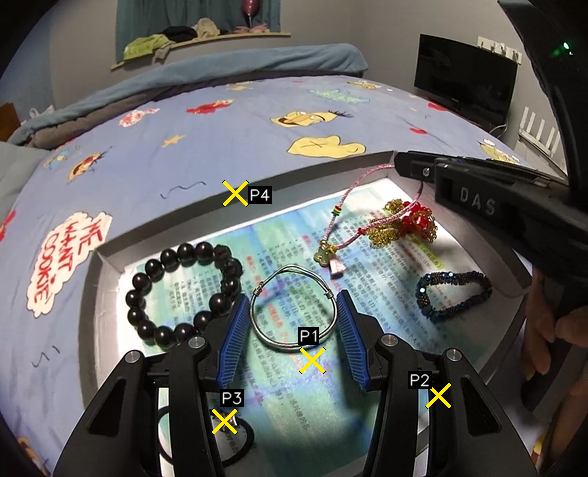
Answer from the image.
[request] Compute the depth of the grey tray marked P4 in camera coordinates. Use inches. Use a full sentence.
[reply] From where the picture was taken, the grey tray marked P4 is about 6 inches away.
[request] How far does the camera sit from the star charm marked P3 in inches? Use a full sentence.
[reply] The distance between the lens and the star charm marked P3 is 3 inches.
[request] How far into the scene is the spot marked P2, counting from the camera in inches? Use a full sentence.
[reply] The estimated depth of the spot marked P2 from the camera is 2 inches.
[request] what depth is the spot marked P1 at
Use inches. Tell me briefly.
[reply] The spot marked P1 sits 5 inches from the camera.
